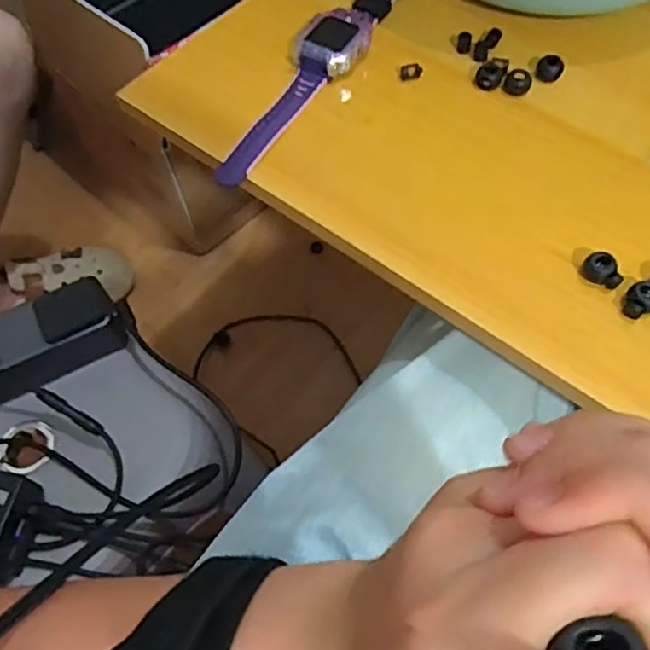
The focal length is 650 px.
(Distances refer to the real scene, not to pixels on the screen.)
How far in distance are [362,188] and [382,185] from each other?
0.044 ft

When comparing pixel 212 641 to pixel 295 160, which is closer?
pixel 212 641

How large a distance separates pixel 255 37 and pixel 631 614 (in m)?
0.509

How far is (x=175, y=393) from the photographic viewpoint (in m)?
0.575

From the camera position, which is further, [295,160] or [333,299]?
[333,299]

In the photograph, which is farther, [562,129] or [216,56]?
[216,56]

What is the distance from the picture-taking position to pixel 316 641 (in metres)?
0.186

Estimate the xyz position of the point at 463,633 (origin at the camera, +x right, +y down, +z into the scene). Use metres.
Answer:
(0.027, 0.060, 0.124)

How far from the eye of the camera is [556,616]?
118mm

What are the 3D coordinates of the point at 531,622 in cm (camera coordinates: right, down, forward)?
(3.8, 5.5, 11.9)

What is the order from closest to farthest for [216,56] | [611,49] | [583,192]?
[583,192]
[611,49]
[216,56]

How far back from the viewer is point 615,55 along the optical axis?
1.477 ft

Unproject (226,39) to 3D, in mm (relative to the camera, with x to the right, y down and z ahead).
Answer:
(-78, -225, 514)

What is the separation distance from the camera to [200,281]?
1.008 metres

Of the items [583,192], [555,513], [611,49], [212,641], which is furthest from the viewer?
[611,49]

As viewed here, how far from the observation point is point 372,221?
39.6 centimetres

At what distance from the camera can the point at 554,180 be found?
1.308ft

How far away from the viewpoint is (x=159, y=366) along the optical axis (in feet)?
1.909

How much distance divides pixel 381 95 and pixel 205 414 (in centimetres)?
30.2

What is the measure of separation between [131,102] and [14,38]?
0.906 feet

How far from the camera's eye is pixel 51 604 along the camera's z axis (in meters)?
0.226

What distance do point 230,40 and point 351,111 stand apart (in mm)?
143

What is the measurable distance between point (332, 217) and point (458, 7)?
0.722 feet
